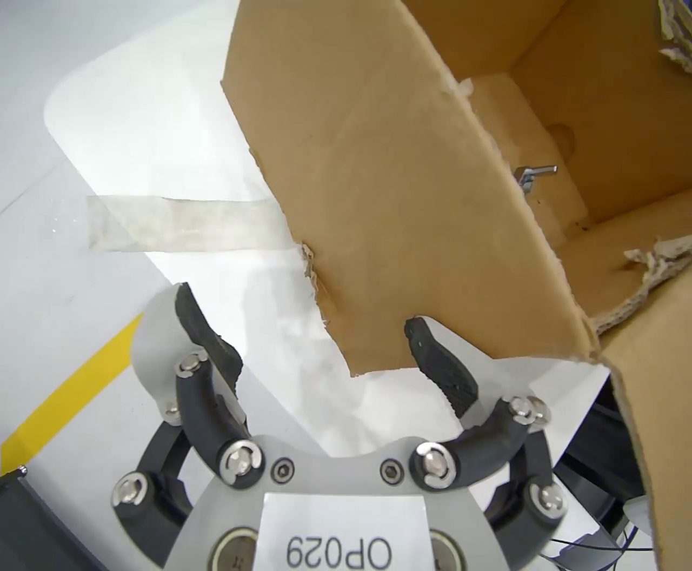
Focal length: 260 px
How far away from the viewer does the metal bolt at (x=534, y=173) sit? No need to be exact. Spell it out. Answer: two hundred seventy-six millimetres
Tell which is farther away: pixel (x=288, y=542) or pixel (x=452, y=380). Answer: pixel (x=452, y=380)
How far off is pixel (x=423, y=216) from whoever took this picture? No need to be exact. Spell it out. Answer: one hundred six millimetres
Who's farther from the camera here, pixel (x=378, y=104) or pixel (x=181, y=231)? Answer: pixel (x=181, y=231)
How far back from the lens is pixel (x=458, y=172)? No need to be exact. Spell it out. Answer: eighty-nine millimetres
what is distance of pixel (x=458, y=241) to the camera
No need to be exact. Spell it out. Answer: ninety-eight millimetres
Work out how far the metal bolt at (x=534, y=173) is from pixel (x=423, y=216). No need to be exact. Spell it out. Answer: two hundred seventy millimetres
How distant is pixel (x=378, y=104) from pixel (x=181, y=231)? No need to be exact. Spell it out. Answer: one hundred eighty-four millimetres
